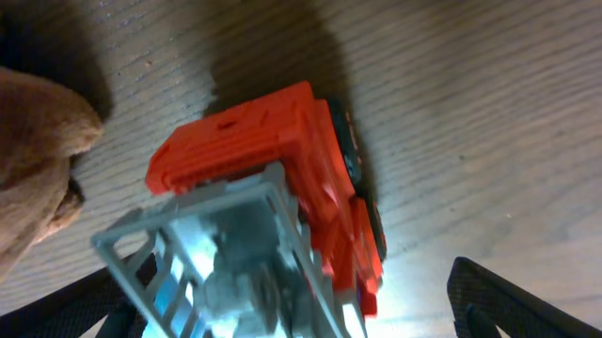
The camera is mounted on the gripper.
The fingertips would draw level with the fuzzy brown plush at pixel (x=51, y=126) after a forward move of 2.7 centimeters.
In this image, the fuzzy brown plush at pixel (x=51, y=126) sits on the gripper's left.
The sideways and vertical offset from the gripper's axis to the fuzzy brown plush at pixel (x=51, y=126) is 8.4 centimeters left and 4.1 centimeters up.
